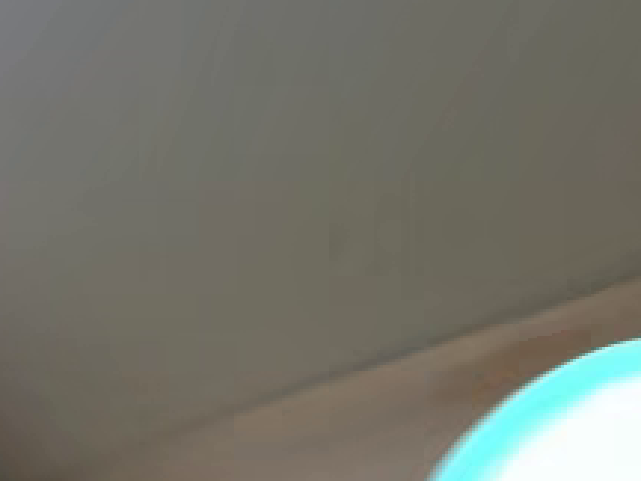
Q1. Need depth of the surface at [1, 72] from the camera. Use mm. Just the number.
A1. 798

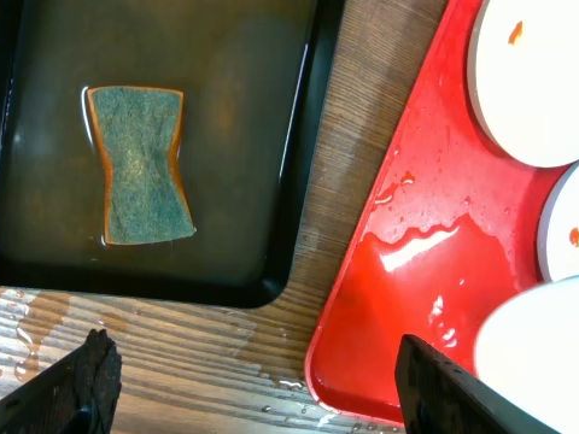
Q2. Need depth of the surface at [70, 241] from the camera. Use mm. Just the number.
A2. 232

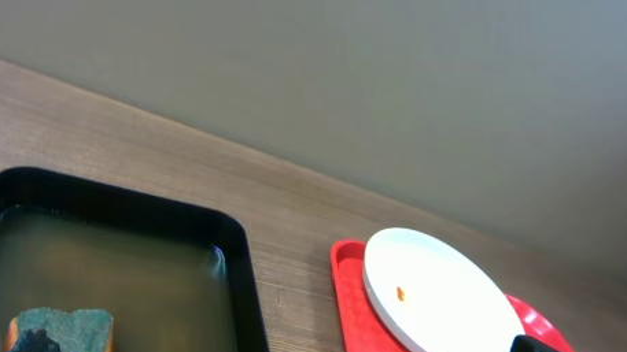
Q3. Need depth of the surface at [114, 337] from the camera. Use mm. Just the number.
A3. 263

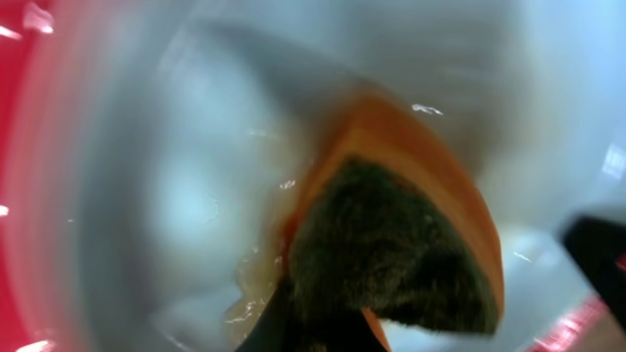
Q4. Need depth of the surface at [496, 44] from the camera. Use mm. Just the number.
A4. 89

